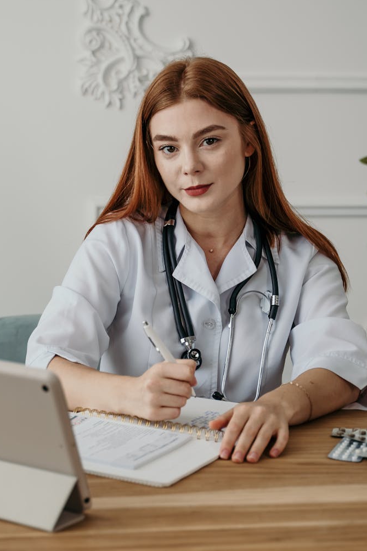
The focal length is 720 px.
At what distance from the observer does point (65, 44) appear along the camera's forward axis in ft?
9.52

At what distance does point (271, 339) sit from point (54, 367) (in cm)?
56

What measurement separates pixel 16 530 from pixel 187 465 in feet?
0.98

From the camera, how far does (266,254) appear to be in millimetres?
1810

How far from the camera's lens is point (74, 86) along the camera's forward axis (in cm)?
292

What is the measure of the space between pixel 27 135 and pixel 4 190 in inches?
9.6

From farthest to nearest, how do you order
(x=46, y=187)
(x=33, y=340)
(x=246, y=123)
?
(x=46, y=187), (x=246, y=123), (x=33, y=340)

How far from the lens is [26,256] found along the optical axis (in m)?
2.98

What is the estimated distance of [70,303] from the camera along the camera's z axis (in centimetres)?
162

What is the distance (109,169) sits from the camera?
2965mm

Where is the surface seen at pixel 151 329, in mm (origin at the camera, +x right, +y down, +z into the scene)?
(-54, 91, 1205)

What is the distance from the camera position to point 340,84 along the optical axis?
2.99 m

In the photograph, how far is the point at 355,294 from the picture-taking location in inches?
122

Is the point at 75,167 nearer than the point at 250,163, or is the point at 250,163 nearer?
the point at 250,163

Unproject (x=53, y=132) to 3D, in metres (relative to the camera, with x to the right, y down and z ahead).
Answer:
(-0.53, -0.59, 2.93)

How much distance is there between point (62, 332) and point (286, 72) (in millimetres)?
1873

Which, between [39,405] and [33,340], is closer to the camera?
[39,405]

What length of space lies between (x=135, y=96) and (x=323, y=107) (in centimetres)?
79

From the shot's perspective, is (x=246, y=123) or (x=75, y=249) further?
(x=75, y=249)

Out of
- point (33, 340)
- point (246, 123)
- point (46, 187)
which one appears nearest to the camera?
point (33, 340)

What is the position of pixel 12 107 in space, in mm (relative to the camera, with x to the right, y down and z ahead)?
(-693, -683, 2911)

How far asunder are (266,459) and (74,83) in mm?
2163

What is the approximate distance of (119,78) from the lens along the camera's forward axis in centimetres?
291
